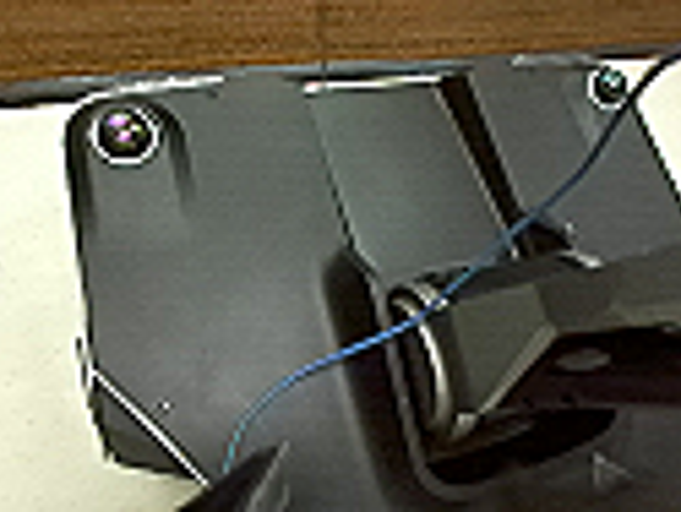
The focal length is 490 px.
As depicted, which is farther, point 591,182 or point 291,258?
point 591,182

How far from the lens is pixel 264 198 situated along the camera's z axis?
17.78 inches

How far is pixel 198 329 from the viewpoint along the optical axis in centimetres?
40.7

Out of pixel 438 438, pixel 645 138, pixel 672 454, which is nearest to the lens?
pixel 438 438

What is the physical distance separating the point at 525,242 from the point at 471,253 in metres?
0.06

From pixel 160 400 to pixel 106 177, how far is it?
0.19 m

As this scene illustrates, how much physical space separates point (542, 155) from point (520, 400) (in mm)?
335

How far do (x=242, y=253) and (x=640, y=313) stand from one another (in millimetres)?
306

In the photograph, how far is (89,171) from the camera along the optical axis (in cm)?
42.3

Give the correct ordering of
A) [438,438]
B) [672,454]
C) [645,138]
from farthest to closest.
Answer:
[645,138]
[672,454]
[438,438]

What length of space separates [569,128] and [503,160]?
11.2 cm

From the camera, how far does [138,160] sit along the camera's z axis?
0.43 metres

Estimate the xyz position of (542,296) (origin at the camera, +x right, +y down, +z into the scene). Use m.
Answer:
(0.116, 0.024, 0.281)

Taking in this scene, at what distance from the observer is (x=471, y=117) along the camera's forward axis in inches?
22.12

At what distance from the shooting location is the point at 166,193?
43.5cm

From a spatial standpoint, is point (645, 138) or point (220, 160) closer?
point (220, 160)

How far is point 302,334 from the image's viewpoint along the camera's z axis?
1.367ft

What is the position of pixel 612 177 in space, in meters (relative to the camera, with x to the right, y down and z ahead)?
(0.320, -0.093, 0.571)

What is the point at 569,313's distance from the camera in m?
0.27

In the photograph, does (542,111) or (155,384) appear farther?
(542,111)

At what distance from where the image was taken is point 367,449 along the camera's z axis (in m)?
0.40

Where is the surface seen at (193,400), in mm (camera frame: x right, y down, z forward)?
(-114, 113, 389)
